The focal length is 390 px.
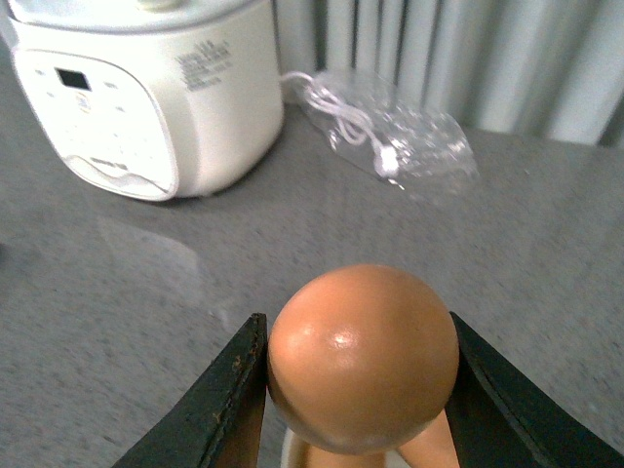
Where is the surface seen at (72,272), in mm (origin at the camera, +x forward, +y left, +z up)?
(335, 209, -29)

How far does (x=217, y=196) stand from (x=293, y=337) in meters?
0.348

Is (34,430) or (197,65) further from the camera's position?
(197,65)

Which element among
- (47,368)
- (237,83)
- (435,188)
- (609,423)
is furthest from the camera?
(435,188)

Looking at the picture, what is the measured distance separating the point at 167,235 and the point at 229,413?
12.85 inches

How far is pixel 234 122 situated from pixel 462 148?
23.5 centimetres

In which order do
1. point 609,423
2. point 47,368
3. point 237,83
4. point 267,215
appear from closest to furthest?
1. point 609,423
2. point 47,368
3. point 237,83
4. point 267,215

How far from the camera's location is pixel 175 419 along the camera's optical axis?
2.51 inches

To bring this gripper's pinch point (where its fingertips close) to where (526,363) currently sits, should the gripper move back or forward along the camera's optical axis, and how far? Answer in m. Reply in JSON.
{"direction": "forward", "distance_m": 0.168}

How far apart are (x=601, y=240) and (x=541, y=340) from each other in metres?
0.145

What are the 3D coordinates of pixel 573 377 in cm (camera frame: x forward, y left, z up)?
(25.9, -17.6, -9.4)

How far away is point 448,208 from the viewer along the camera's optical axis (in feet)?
1.289

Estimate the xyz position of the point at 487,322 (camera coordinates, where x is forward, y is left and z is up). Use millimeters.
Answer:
(293, -132, -63)

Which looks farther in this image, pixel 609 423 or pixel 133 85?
pixel 133 85

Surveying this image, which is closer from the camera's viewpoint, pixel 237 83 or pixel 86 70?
pixel 86 70

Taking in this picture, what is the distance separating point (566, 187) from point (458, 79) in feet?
0.600

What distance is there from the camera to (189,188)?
14.41 inches

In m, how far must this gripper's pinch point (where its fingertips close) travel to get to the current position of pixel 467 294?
0.243

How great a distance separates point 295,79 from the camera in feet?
1.704

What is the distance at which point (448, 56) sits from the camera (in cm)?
45.4

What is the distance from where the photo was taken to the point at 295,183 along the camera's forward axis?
1.392 ft

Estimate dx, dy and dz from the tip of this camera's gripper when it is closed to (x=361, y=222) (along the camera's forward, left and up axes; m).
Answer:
(0.278, -0.039, 0.038)

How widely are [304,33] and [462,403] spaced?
51.2 cm

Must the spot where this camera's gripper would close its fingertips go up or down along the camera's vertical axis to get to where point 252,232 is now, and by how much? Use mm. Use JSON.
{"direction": "up", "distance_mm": 28}

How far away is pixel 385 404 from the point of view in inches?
2.89

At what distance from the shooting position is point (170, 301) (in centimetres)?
31.0

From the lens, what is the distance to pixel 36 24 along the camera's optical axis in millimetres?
298
